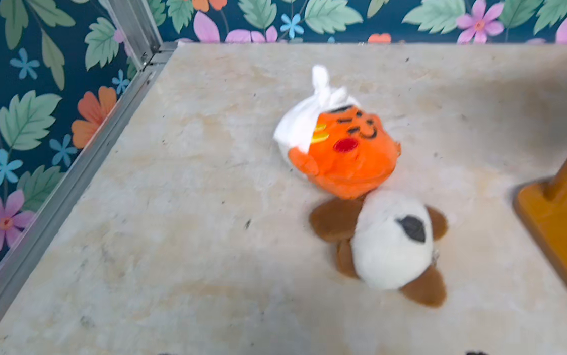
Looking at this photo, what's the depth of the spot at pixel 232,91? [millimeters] 430 mm.
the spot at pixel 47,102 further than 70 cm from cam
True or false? False.
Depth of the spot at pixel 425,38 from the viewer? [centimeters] 44.5 cm.
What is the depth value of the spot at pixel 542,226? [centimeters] 24.3 cm.
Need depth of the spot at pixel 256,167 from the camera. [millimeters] 340 mm.
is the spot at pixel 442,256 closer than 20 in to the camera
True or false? True.
